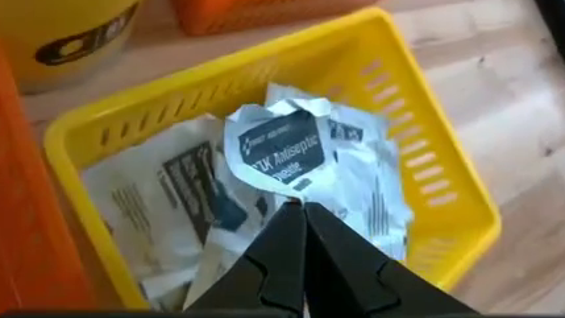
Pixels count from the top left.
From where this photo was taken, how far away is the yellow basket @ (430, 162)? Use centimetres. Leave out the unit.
20.2
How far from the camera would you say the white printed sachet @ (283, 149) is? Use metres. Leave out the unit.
0.169
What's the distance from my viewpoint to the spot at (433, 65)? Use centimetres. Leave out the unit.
30.0
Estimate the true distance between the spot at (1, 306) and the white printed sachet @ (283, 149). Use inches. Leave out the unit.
4.5
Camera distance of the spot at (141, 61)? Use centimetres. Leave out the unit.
18.6
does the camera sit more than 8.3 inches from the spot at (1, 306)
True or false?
false
